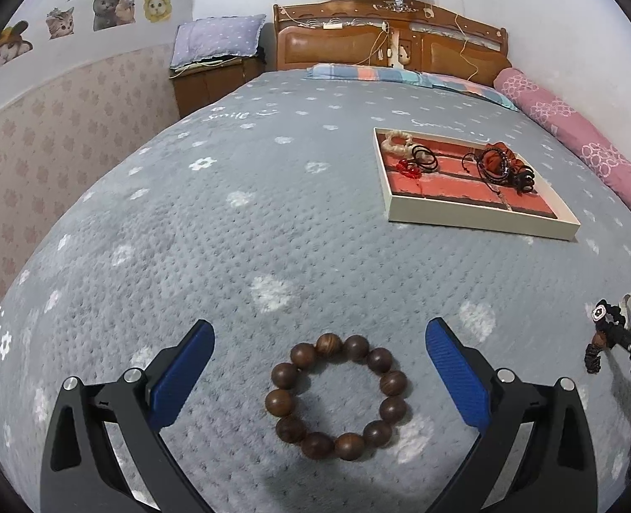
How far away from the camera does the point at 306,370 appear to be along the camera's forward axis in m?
0.172

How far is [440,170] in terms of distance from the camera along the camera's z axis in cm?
37.6

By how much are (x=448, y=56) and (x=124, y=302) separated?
2.064 metres

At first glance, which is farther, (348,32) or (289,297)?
(348,32)

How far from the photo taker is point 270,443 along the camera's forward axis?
132 millimetres

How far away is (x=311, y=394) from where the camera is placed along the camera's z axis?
0.160m

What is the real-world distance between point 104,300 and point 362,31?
196.3 centimetres

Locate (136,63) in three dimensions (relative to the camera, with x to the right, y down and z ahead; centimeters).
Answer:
(-111.4, -117.7, 95.1)

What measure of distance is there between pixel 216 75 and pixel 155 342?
179.0 cm

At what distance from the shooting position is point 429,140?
42.0 centimetres

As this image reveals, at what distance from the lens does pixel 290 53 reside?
4.517 ft

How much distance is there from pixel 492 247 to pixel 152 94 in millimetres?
1920

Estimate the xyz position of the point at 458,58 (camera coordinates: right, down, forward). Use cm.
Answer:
(99.6, -137.5, 118.5)

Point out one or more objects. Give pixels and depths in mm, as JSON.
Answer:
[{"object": "grey bedspread", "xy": [235, 234], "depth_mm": 269}]

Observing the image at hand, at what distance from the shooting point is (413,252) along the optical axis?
9.95 inches

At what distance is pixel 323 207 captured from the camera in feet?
0.998

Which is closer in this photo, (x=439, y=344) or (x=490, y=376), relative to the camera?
(x=490, y=376)

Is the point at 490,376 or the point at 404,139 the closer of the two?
the point at 490,376
